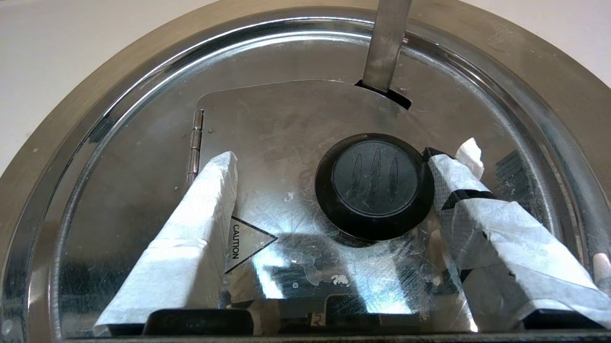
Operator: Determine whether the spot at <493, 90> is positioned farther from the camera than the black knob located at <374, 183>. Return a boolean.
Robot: true
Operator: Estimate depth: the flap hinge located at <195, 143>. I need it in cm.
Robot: 14.6 cm
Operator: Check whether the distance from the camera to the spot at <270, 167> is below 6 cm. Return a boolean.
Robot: false
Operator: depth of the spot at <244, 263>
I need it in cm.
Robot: 11.8 cm
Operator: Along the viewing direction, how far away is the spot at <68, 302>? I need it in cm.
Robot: 12.4 cm
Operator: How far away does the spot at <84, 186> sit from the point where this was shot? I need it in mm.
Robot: 147 mm
